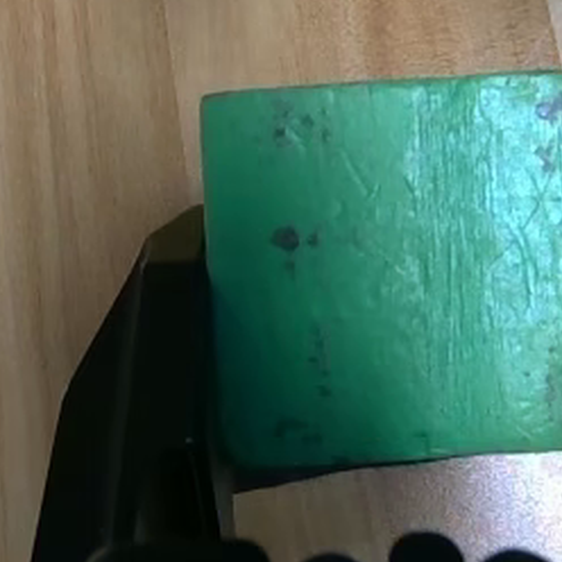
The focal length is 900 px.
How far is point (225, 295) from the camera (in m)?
0.093
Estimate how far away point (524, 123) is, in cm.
9.2
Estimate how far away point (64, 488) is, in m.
0.079
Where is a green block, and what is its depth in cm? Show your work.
Pixel: (402, 223)
Opposite edges: (388, 81), (413, 461)
Span in pixels = √((413 - 388)² + (461 - 81)²) = 381 px
Real span ≈ 3.9 cm
Distance = focal length × real span / span in pixels = 900 × 3.9 / 381 = 9.2 cm
